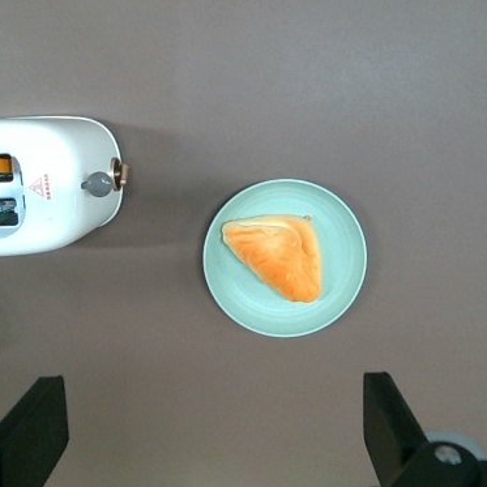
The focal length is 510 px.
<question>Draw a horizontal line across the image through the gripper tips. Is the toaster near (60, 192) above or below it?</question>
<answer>Above</answer>
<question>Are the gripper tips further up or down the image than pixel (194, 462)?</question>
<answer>Up</answer>
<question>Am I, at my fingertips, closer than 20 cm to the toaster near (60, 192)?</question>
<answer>No</answer>
